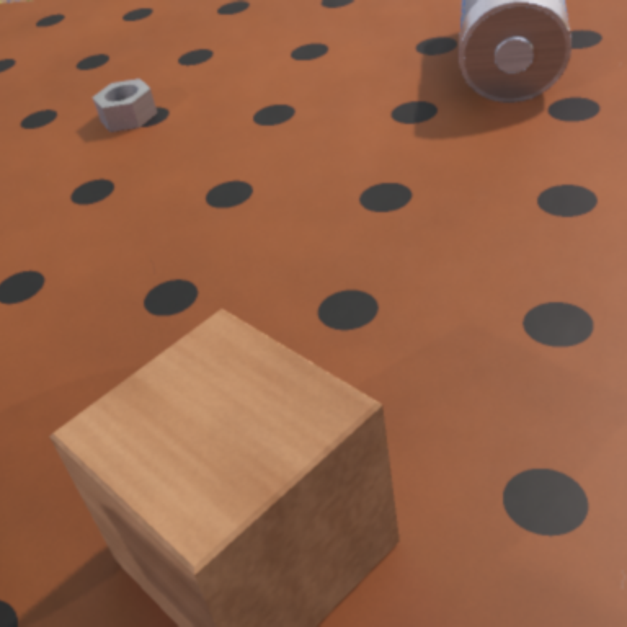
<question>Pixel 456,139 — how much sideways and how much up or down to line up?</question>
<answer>6.3 centimetres to the right, then 5.6 centimetres up</answer>
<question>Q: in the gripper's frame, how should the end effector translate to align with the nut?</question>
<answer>4.6 centimetres to the left, then 6.7 centimetres up</answer>
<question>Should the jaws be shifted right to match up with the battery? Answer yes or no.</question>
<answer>yes</answer>
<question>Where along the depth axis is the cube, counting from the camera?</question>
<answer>12.1 centimetres</answer>
